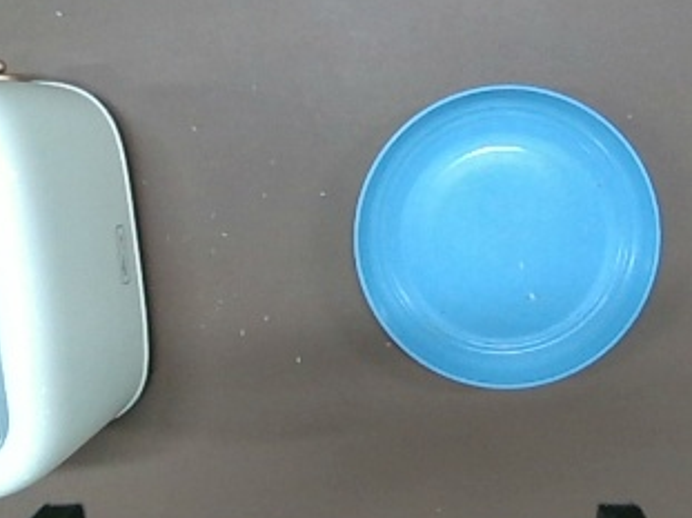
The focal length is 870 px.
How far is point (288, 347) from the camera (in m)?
0.59
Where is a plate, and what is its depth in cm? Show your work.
Position in the image: (508, 236)
Endpoints: (399, 345), (614, 130)
Apparent size = √((614 - 399)² + (345 - 130)²) = 304 px
Actual size ≈ 19.8 cm
Depth = focal length × actual size / apparent size = 870 × 19.8 / 304 = 56.7 cm
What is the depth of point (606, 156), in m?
0.56
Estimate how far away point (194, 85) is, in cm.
58.1
